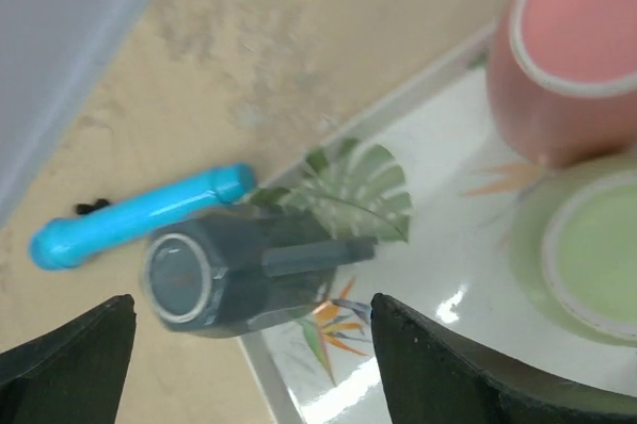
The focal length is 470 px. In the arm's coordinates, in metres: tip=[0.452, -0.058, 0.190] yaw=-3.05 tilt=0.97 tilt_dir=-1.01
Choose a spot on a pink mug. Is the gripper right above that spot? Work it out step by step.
Pink mug: pixel (592, 67)
Where the gripper would land: (399, 293)
Offset right in the picture ≈ 0.094 m
Offset up in the picture ≈ 0.087 m
Picture right, in the arm's axes = (cos(yaw), sin(yaw)) = (cos(-3.05), sin(-3.05)) = (-0.996, -0.091)
Picture up, in the arm's axes = (-sin(yaw), cos(yaw)) = (0.091, -0.996)
Move = offset right × picture right + offset up × picture up = 0.094 × (-0.996, -0.091) + 0.087 × (0.091, -0.996) = (-0.086, -0.095) m
Goal = tip + move = (0.452, -0.058) + (-0.086, -0.095) = (0.366, -0.153) m
Distance to move = √((-0.086)² + (-0.095)²) = 0.128 m
Lined up (within 0.02 m)? 0.128 ≥ 0.02, so no
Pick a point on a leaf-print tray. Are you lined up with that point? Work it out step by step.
Leaf-print tray: pixel (416, 179)
Where the gripper would land: (399, 293)
Offset right in the picture ≈ 0.012 m
Offset up in the picture ≈ 0.070 m
Picture right, in the arm's axes = (cos(yaw), sin(yaw)) = (cos(-3.05), sin(-3.05)) = (-0.996, -0.091)
Picture up, in the arm's axes = (-sin(yaw), cos(yaw)) = (0.091, -0.996)
Move = offset right × picture right + offset up × picture up = 0.012 × (-0.996, -0.091) + 0.070 × (0.091, -0.996) = (-0.006, -0.071) m
Goal = tip + move = (0.452, -0.058) + (-0.006, -0.071) = (0.446, -0.129) m
Distance to move = √((-0.006)² + (-0.071)²) = 0.071 m
Lined up (within 0.02 m)? 0.071 ≥ 0.02, so no
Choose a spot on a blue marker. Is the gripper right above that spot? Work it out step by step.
Blue marker: pixel (70, 238)
Where the gripper would land: (399, 293)
Offset right in the picture ≈ -0.270 m
Offset up in the picture ≈ 0.039 m
Picture right, in the arm's axes = (cos(yaw), sin(yaw)) = (cos(-3.05), sin(-3.05)) = (-0.996, -0.091)
Picture up, in the arm's axes = (-sin(yaw), cos(yaw)) = (0.091, -0.996)
Move = offset right × picture right + offset up × picture up = -0.270 × (-0.996, -0.091) + 0.039 × (0.091, -0.996) = (0.272, -0.014) m
Goal = tip + move = (0.452, -0.058) + (0.272, -0.014) = (0.724, -0.072) m
Distance to move = √(0.272² + (-0.014)²) = 0.272 m
Lined up (within 0.02 m)? 0.272 ≥ 0.02, so no
